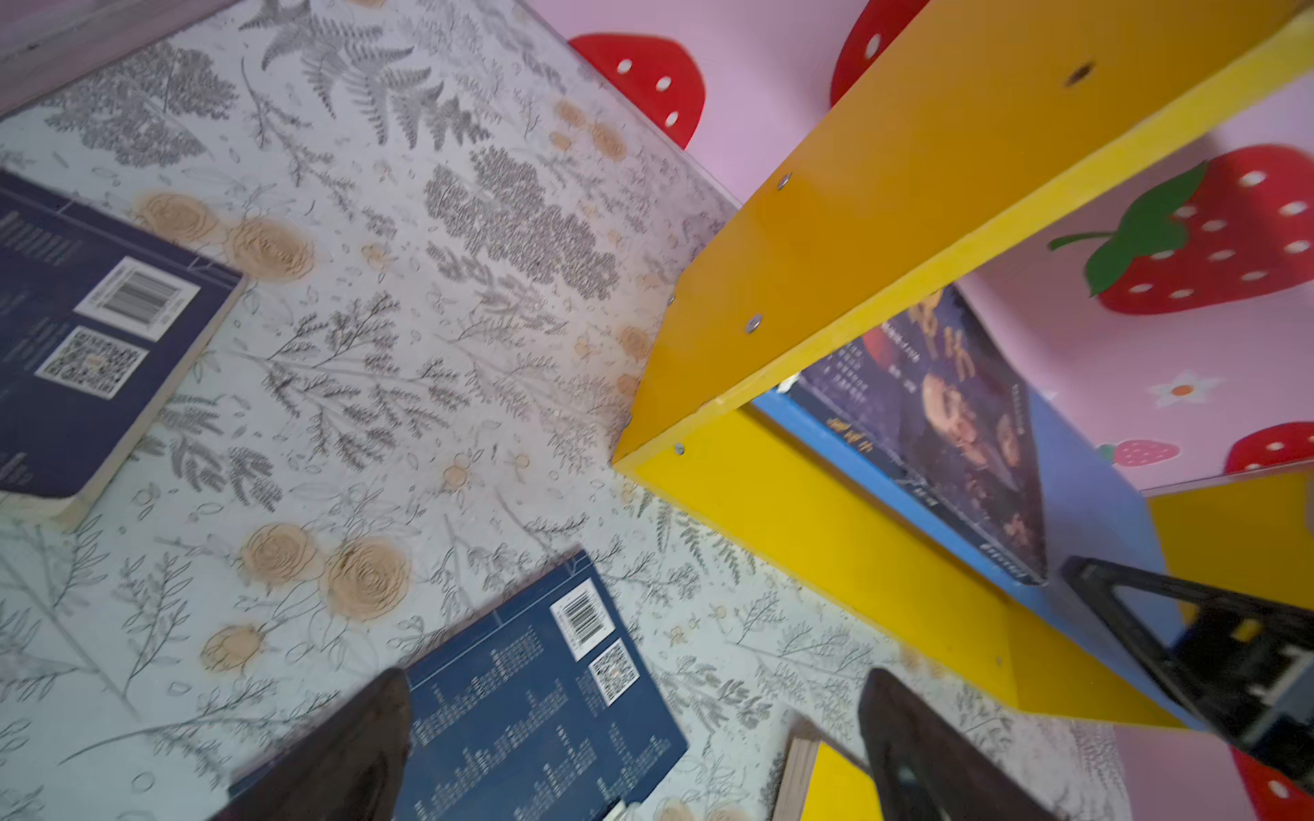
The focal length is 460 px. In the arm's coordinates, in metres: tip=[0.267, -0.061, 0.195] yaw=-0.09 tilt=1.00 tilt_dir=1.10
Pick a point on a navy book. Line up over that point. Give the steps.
Navy book: pixel (545, 731)
Where the gripper would land: (456, 672)
Error right in the image ~ 0.049 m
Error up in the image ~ -0.027 m
Image right, in the arm's axes = (cos(yaw), sin(yaw)) = (cos(-0.09), sin(-0.09)) = (0.996, -0.090)
Image up, in the arm's axes = (-sin(yaw), cos(yaw)) = (0.090, 0.996)
Move = error right * image right + error up * image up = 0.049 * (0.996, -0.090) + (-0.027) * (0.090, 0.996) = (0.046, -0.031) m
New position = tip + move = (0.267, -0.061) + (0.046, -0.031) = (0.313, -0.092) m
Length of the move = sqrt(0.046**2 + (-0.031)**2) = 0.055 m
Lined up before the move (within 0.02 m)? 0.055 >= 0.02, so no
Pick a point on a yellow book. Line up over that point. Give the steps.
Yellow book: pixel (828, 788)
Where the gripper would land: (456, 672)
Error right in the image ~ 0.243 m
Error up in the image ~ -0.069 m
Image right, in the arm's axes = (cos(yaw), sin(yaw)) = (cos(-0.09), sin(-0.09)) = (0.996, -0.090)
Image up, in the arm's axes = (-sin(yaw), cos(yaw)) = (0.090, 0.996)
Move = error right * image right + error up * image up = 0.243 * (0.996, -0.090) + (-0.069) * (0.090, 0.996) = (0.236, -0.091) m
New position = tip + move = (0.267, -0.061) + (0.236, -0.091) = (0.503, -0.152) m
Length of the move = sqrt(0.236**2 + (-0.091)**2) = 0.253 m
Lined up before the move (within 0.02 m)? 0.253 >= 0.02, so no
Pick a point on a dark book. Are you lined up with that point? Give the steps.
Dark book: pixel (919, 395)
Where the gripper would land: (456, 672)
Error right in the image ~ 0.195 m
Error up in the image ~ 0.129 m
Image right, in the arm's axes = (cos(yaw), sin(yaw)) = (cos(-0.09), sin(-0.09)) = (0.996, -0.090)
Image up, in the arm's axes = (-sin(yaw), cos(yaw)) = (0.090, 0.996)
Move = error right * image right + error up * image up = 0.195 * (0.996, -0.090) + 0.129 * (0.090, 0.996) = (0.206, 0.111) m
New position = tip + move = (0.267, -0.061) + (0.206, 0.111) = (0.473, 0.050) m
Length of the move = sqrt(0.206**2 + 0.111**2) = 0.234 m
Lined up (within 0.02 m)? 0.234 >= 0.02, so no
